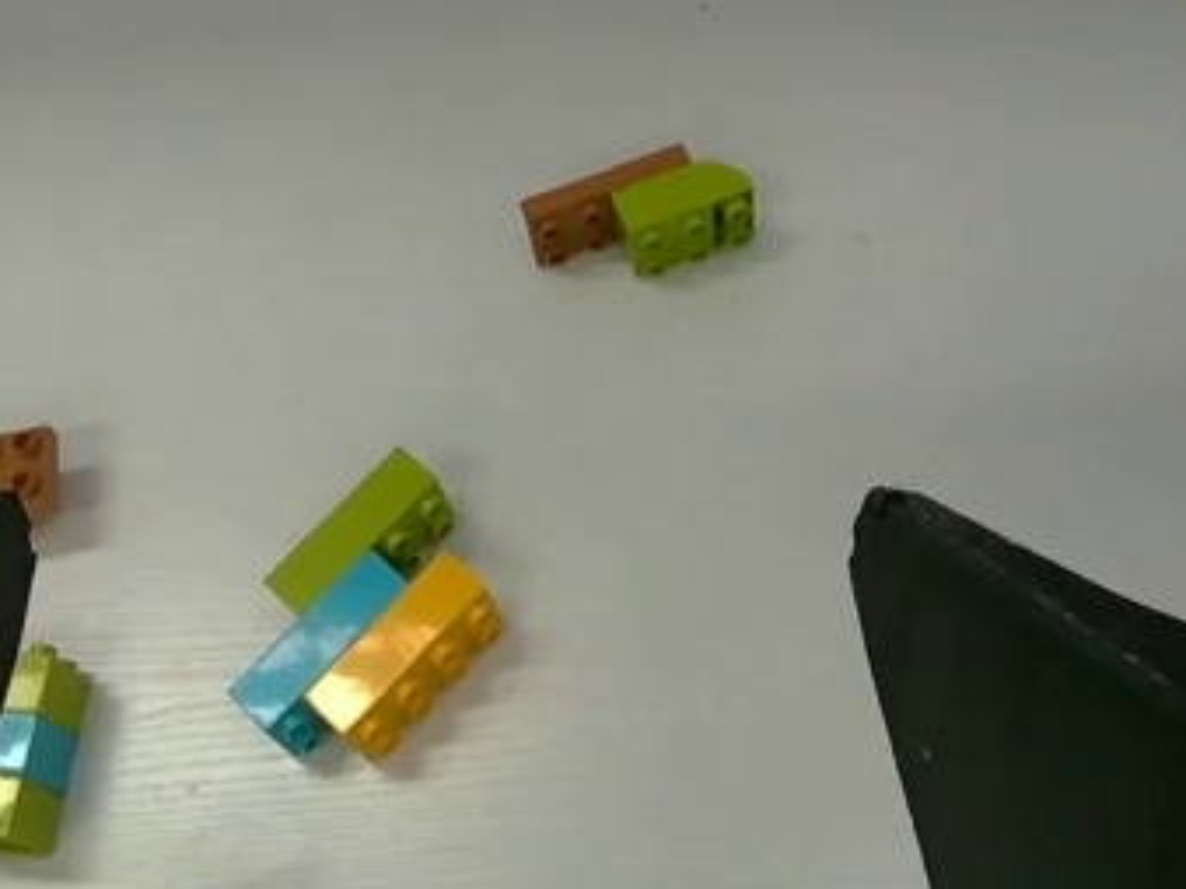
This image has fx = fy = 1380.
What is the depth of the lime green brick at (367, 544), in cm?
43.8
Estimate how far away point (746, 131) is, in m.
0.531
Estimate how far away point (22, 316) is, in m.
0.558
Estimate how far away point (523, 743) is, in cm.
43.1
